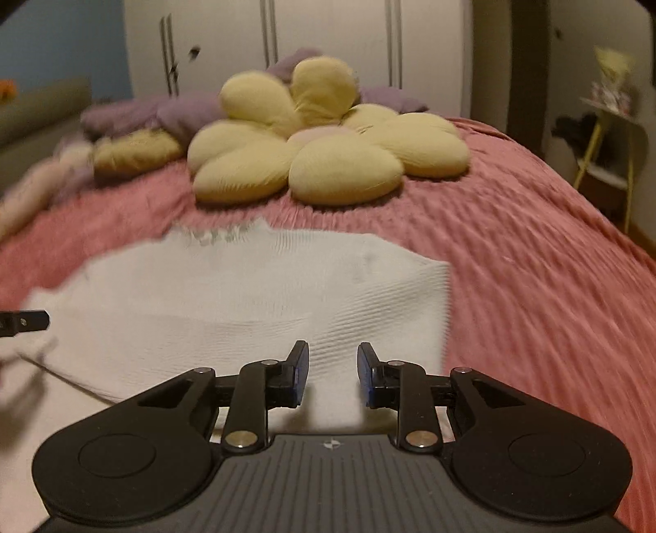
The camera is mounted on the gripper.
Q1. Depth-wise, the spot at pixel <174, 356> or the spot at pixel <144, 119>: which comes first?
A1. the spot at pixel <174, 356>

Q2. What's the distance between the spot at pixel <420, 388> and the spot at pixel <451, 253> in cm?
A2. approximately 21.2 centimeters

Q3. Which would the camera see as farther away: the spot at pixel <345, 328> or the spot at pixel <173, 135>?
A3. the spot at pixel <173, 135>

